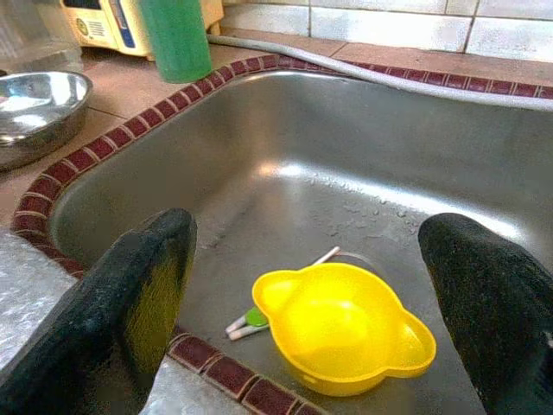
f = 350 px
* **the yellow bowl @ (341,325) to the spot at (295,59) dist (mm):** 290
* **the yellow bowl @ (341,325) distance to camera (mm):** 288
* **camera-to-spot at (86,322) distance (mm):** 56
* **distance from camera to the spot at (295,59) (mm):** 398
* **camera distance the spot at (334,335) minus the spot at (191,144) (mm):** -85
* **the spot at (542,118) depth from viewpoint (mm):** 288
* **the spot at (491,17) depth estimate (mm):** 342
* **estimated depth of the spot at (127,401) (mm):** 65
